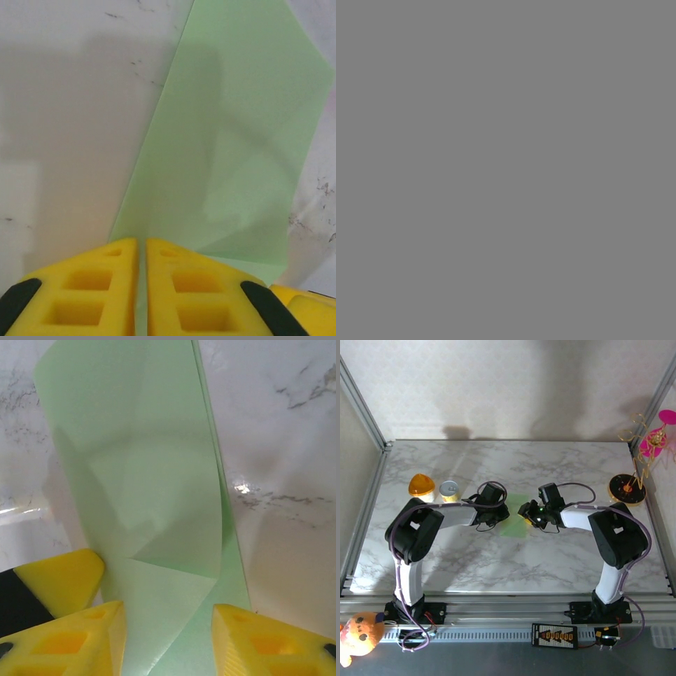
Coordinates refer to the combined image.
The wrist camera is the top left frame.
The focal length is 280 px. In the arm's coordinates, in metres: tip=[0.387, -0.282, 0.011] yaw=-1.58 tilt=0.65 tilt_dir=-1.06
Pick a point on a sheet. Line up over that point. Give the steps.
Sheet: at (230, 140)
Where the gripper would land: (141, 252)
Offset right in the picture: about 0.040 m
Offset up in the picture: about 0.037 m
Picture right, in the arm's axes = (cos(yaw), sin(yaw)) = (cos(-1.58), sin(-1.58)) = (-0.009, -1.000)
Picture up, in the arm's axes = (-sin(yaw), cos(yaw)) = (1.000, -0.009)
Move = offset right * picture right + offset up * picture up = 0.040 * (-0.009, -1.000) + 0.037 * (1.000, -0.009) = (0.037, -0.040) m
New position = tip + move = (0.387, -0.282) + (0.037, -0.040) = (0.424, -0.322) m
Distance to move = sqrt(0.037^2 + (-0.040)^2) = 0.054 m
Lined up to begin with (within 0.02 m)? 0.054 >= 0.02, so no
